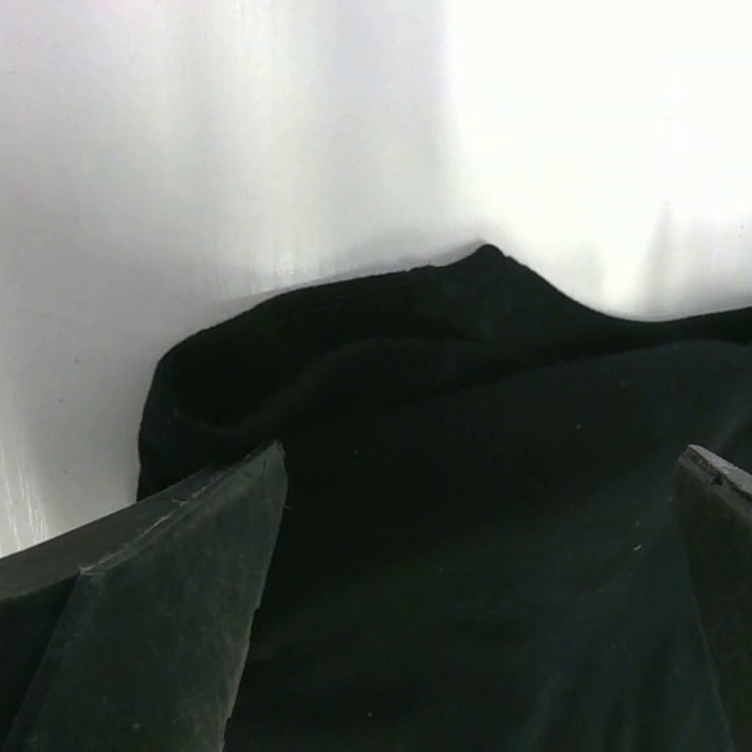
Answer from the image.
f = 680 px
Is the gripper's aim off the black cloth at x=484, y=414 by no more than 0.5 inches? nope
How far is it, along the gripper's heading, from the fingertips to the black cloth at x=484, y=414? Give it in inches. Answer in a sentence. In the gripper's forward direction, the gap from the tips to the black cloth at x=484, y=414 measures 1.2 inches.
